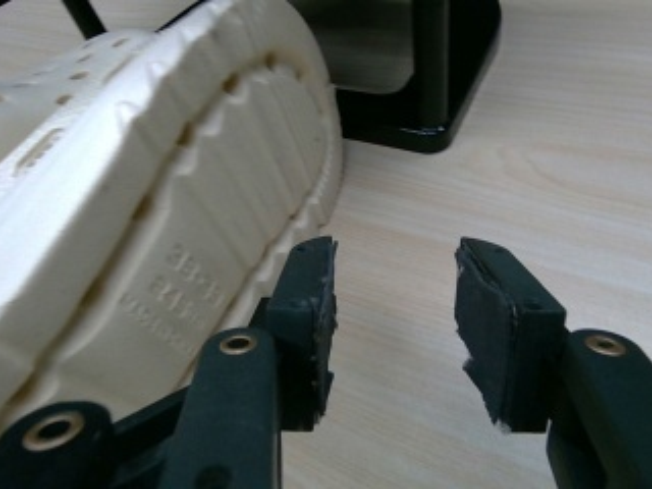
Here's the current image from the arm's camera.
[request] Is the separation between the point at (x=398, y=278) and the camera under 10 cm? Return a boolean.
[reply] False
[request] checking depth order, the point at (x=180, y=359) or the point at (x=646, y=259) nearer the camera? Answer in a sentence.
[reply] For the point at (x=180, y=359) versus the point at (x=646, y=259), closer to the camera is the point at (x=180, y=359).
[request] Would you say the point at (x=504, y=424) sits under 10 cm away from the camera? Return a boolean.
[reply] True
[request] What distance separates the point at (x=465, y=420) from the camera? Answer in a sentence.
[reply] The distance from the camera to the point at (x=465, y=420) is 15.3 cm.
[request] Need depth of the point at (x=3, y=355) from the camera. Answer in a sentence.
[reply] The camera is separated from the point at (x=3, y=355) by 9.9 cm.
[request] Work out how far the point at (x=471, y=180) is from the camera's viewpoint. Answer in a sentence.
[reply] The camera is separated from the point at (x=471, y=180) by 22.3 cm.
